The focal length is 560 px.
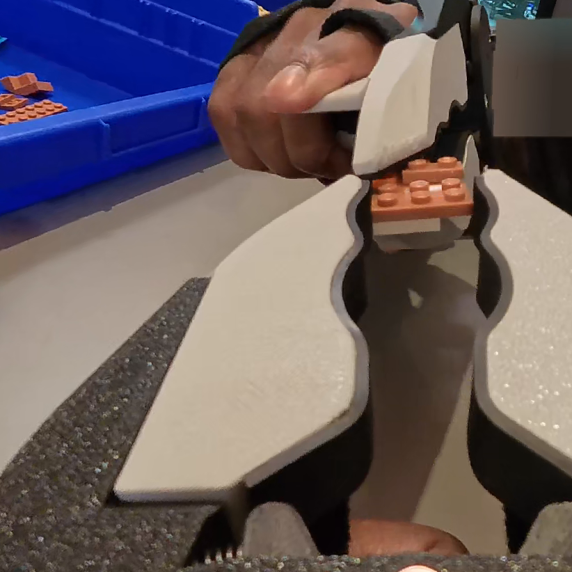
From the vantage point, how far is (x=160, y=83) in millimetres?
462

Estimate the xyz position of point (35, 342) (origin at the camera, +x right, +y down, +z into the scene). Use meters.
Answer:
(-0.094, 0.019, 0.259)

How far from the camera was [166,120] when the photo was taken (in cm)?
35.8

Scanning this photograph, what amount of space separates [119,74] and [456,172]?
16.22 inches

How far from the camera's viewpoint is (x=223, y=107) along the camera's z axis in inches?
9.40

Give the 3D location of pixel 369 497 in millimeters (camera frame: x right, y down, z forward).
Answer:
(33, 75, 212)

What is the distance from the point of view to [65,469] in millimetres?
76

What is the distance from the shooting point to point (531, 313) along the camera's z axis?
8.1cm

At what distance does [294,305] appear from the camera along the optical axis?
92mm

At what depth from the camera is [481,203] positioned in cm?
11.0

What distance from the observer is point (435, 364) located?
0.888 feet

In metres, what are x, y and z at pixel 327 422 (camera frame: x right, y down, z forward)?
(0.006, 0.017, 0.073)

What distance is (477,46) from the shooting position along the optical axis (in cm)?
19.9
